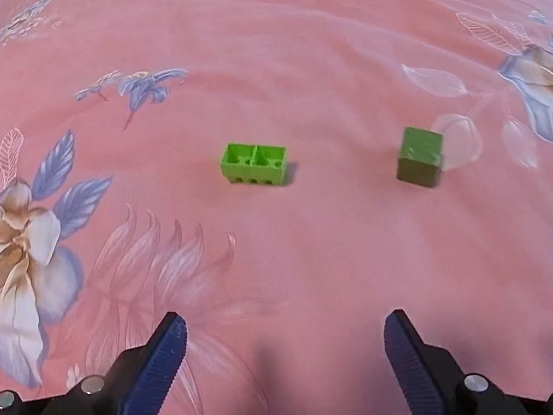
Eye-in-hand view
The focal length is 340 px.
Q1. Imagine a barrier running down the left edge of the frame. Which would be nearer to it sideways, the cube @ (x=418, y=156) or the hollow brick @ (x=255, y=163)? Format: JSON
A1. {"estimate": "the hollow brick"}

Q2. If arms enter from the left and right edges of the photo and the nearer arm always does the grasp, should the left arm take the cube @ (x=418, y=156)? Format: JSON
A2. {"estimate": "no"}

